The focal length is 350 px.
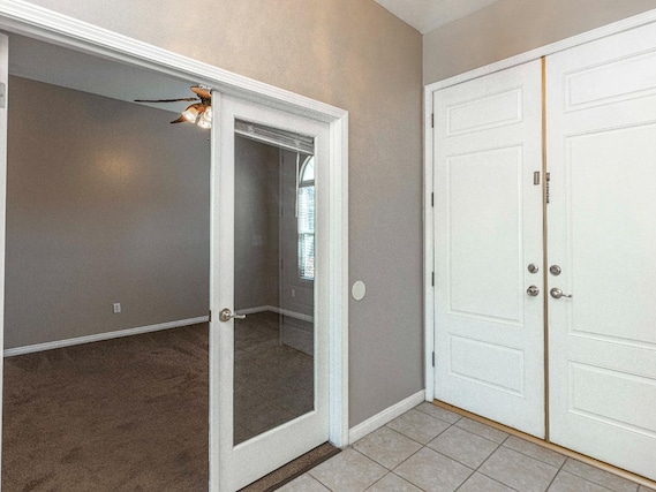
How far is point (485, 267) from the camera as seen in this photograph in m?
2.53

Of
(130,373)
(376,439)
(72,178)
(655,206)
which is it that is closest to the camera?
(655,206)

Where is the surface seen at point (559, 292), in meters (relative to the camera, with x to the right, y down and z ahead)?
(1.48, 0.29, 2.17)

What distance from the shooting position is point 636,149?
1.89 meters

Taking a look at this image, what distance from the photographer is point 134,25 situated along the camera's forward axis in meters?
1.51

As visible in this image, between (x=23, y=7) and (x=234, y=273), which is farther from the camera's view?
(x=234, y=273)

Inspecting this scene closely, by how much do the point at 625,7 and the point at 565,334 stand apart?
1938mm

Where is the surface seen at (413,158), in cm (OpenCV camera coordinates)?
(70, -71, 281)

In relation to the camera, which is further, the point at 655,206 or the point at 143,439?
the point at 143,439

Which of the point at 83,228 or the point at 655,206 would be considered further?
the point at 83,228

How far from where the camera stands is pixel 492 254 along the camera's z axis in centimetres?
249

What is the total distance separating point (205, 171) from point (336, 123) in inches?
151

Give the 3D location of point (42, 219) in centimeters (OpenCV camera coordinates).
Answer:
(-335, -31, 425)

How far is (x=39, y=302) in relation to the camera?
4.22m

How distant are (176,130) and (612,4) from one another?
16.9 feet

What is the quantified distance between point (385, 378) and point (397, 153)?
171cm

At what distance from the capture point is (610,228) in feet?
6.53

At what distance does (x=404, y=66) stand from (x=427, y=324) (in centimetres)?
208

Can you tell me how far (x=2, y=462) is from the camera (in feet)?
7.20

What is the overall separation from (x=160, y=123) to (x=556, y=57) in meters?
4.89

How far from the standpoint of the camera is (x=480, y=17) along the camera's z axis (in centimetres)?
252

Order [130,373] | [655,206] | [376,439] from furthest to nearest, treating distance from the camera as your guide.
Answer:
[130,373] → [376,439] → [655,206]

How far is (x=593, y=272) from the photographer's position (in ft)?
6.74
